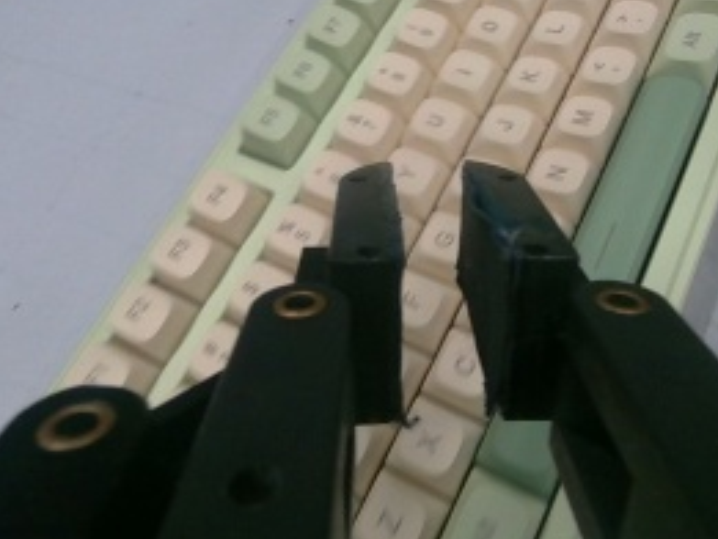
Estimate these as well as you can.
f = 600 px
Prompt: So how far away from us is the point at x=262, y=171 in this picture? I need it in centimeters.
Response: around 18.2 cm

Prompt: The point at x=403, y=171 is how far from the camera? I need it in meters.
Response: around 0.164 m

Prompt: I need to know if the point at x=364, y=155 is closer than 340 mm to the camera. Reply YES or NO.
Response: YES

